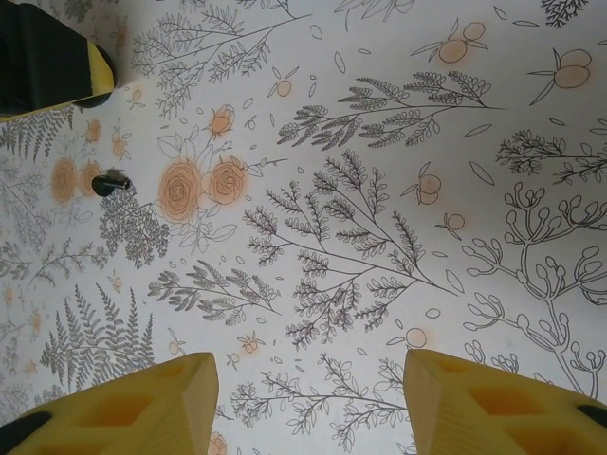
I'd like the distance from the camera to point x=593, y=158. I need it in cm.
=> That's 13.8 cm.
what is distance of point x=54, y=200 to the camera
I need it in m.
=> Somewhere near 0.327 m.
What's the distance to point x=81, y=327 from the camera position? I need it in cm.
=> It's roughly 29.8 cm from the lens.
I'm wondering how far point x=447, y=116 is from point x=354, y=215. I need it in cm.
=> roughly 6.2 cm
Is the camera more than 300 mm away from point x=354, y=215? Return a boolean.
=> False
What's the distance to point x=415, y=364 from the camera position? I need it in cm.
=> 8.6 cm from the camera.
